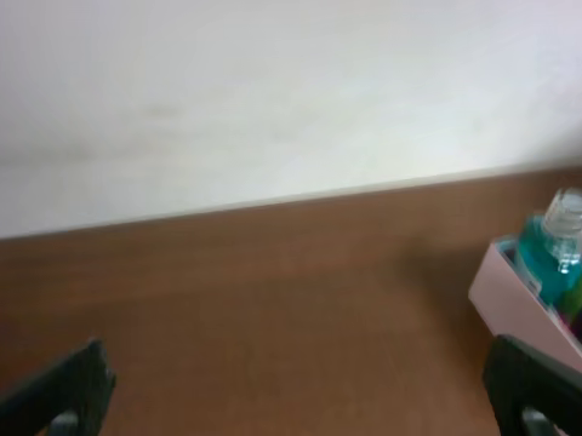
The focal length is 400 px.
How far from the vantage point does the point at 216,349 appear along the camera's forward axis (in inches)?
17.31

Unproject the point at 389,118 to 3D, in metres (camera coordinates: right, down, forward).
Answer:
(0.142, -0.143, 0.560)

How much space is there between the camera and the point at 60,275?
534 mm

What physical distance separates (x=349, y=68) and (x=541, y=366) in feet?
1.586

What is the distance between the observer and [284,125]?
0.543 meters

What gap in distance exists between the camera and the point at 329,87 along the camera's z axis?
20.33 inches

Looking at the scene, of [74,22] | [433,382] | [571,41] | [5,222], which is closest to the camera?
[433,382]

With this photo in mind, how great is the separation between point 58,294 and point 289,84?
1.314ft

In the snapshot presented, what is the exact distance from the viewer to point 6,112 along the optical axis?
478mm

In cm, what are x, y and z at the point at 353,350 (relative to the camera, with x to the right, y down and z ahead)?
(6.9, 14.6, 43.0)

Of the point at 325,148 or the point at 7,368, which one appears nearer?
the point at 7,368

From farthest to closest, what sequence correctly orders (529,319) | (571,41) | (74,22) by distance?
(571,41) → (74,22) → (529,319)

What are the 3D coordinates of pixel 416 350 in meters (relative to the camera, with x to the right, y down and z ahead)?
(0.137, 0.145, 0.426)

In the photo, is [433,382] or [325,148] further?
[325,148]

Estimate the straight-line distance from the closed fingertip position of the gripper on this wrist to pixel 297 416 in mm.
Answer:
328

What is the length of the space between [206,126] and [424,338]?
14.92 inches

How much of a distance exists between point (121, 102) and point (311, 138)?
250 mm

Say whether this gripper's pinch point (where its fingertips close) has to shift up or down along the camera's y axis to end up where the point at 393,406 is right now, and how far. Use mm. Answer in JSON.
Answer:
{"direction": "down", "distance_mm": 152}

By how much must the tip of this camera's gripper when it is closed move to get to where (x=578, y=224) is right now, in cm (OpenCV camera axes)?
(25.0, -2.8, 23.9)

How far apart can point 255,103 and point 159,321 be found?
0.976 ft

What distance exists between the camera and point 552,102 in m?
0.582

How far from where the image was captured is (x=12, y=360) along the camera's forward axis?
0.443 metres

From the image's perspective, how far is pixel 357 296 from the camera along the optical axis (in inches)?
19.04

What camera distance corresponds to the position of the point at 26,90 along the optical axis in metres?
0.464

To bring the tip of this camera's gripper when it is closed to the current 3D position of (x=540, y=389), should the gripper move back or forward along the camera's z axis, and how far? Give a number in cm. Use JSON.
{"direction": "back", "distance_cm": 2.1}

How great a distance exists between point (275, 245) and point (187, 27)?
0.962ft

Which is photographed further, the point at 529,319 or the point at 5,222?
the point at 5,222
